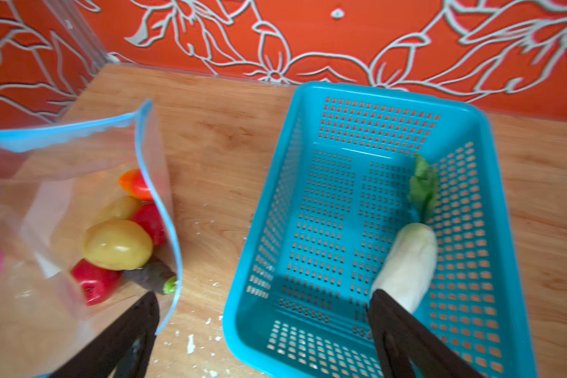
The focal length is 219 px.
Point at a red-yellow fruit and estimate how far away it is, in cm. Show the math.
Position in the image: (136, 183)
Opposite edges: (127, 172), (140, 199)
Size in pixels = √((140 - 127)² + (199 - 172)²) = 30 px
Real size ≈ 5.0 cm
Distance from the camera = focal length × real size / size in pixels = 219 × 5.0 / 30 = 36.5 cm
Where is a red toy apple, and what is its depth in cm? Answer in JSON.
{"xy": [95, 285], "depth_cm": 29.7}
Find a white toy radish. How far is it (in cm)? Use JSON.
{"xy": [405, 268], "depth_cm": 27.0}
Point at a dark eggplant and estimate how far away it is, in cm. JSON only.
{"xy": [149, 274], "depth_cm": 27.2}
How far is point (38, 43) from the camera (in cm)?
50.2
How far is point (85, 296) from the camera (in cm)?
29.8
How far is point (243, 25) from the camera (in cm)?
44.9
